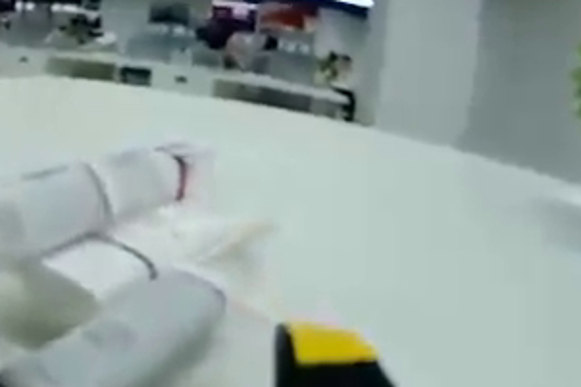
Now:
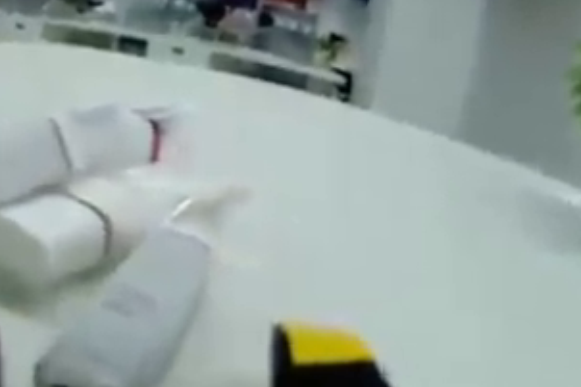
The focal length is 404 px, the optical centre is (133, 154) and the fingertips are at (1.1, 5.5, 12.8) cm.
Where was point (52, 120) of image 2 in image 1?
[86, 165]
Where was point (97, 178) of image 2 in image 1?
[134, 221]
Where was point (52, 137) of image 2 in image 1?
[89, 183]
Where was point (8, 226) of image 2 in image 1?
[55, 277]
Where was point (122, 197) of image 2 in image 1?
[159, 238]
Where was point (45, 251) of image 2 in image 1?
[96, 302]
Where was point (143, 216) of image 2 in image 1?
[184, 258]
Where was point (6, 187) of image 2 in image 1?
[48, 237]
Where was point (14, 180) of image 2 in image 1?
[55, 229]
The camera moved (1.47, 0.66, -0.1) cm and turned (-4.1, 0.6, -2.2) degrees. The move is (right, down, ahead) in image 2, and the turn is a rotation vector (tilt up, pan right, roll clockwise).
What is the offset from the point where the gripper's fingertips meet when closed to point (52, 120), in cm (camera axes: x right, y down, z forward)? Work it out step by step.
In image 1: (86, 165)
Lens distortion: small
Corrected for the turn = (86, 165) rotated by (4.1, -0.6, 2.2) degrees = (82, 134)
Shift in x = 82 - 52 = 30 px
Pixels from centre = 82 - 133 = -51 px
Depth = (focal length × move right - pixels from centre × move ahead) / shift = (404 × 1.47 - (-51) × (-0.1)) / 30 = (593.88 - 5.1) / 30 = 588.78 / 30 = 19.6 cm
Right of the camera = (x - centre x) × depth / focal length = (52 - 133) × 19.6 / 404 = -3.9 cm
Down from the camera = (y - centre y) × depth / focal length = (120 - 154) × 19.6 / 404 = -1.6 cm
From the fingertips = (right, down, depth) - fingertips = (-3.9, -1.6, 19.6) - (1.1, 5.5, 12.8) = (-5.0, -7.1, 6.8) cm
Between the fingers? no
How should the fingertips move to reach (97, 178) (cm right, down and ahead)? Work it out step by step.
In image 1: (134, 221)
Lens distortion: small
Corrected for the turn = (134, 221) rotated by (4.1, -0.6, 2.2) degrees = (128, 192)
Shift in x = 128 - 97 = 31 px
Pixels from centre = 128 - 133 = -5 px
Depth = (focal length × move right - pixels from centre × move ahead) / shift = (404 × 1.47 - (-5) × (-0.1)) / 31 = (593.88 - 0.5) / 31 = 593.38 / 31 = 19.1 cm
Right of the camera = (x - centre x) × depth / focal length = (97 - 133) × 19.1 / 404 = -1.7 cm
Down from the camera = (y - centre y) × depth / focal length = (178 - 154) × 19.1 / 404 = 1.1 cm
From the fingertips = (right, down, depth) - fingertips = (-1.7, 1.1, 19.1) - (1.1, 5.5, 12.8) = (-2.8, -4.4, 6.3) cm
Between the fingers? no
